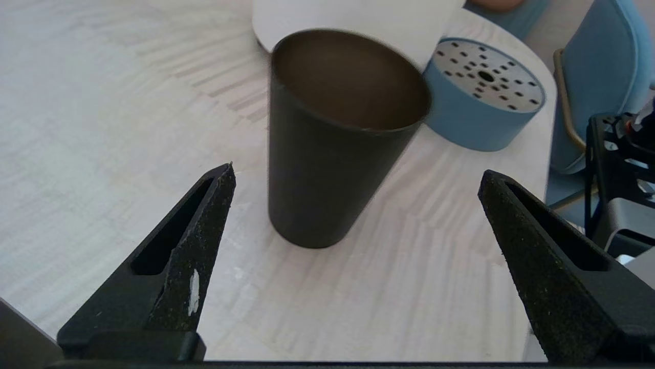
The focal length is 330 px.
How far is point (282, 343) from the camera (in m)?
0.190
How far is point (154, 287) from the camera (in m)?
0.077
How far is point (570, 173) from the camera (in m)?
0.779
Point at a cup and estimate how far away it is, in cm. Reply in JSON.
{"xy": [333, 138], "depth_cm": 15.2}
